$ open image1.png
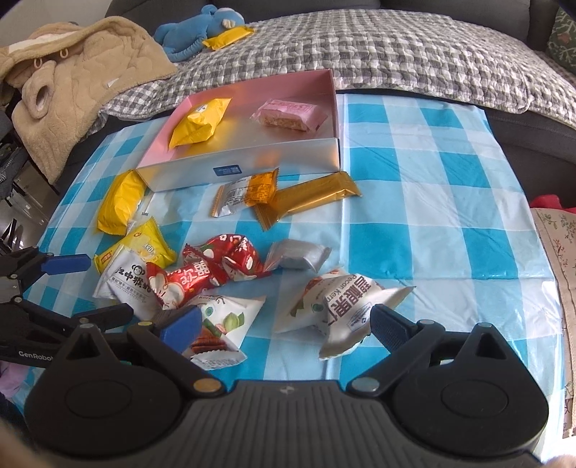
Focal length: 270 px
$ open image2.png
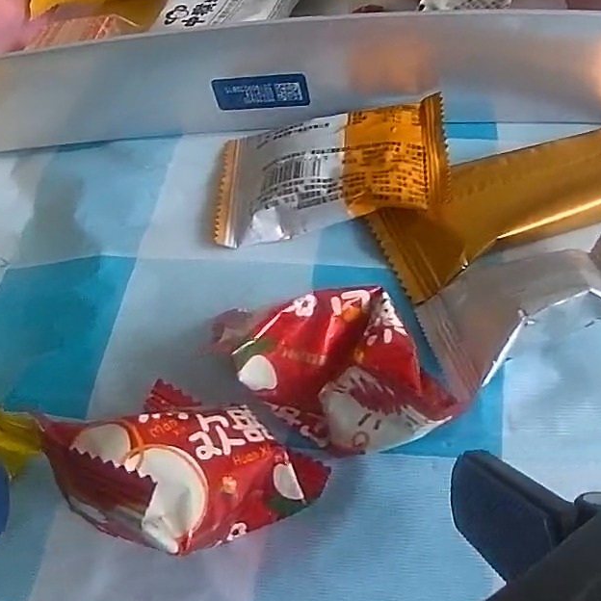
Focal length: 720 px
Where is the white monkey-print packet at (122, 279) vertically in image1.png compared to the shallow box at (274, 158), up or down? down
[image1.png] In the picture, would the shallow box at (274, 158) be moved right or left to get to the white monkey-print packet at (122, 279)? left
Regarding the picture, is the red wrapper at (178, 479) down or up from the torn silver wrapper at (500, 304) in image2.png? down
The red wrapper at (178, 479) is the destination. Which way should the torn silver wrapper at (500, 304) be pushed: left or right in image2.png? left
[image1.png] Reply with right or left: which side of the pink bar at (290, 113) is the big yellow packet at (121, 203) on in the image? left
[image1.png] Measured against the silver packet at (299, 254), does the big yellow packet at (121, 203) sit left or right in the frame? left
